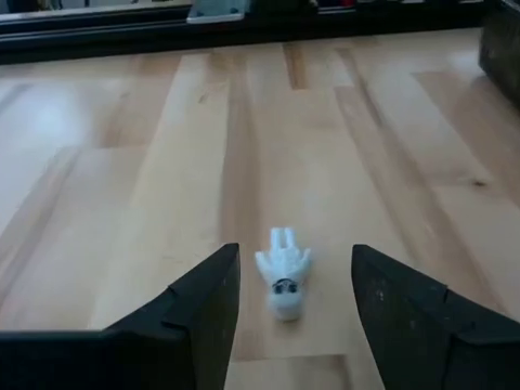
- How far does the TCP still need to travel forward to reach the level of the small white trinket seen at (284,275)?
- Around 0.3 inches
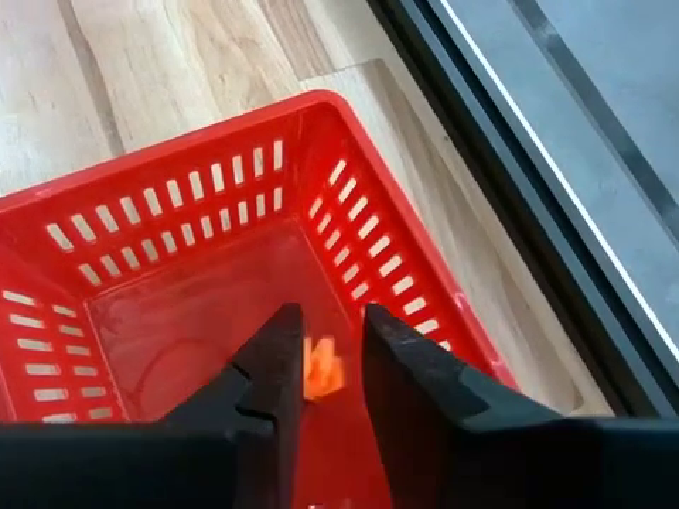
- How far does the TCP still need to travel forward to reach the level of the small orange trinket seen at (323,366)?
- Around 1.7 inches
